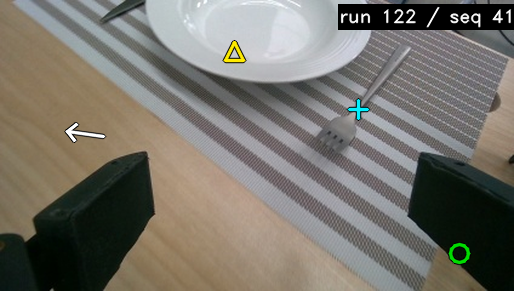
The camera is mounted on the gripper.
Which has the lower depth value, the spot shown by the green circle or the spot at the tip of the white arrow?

The spot shown by the green circle.

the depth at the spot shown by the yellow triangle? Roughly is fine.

10 inches.

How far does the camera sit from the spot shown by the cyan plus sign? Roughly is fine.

9 inches.

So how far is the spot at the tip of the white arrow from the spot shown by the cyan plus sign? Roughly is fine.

9 inches.

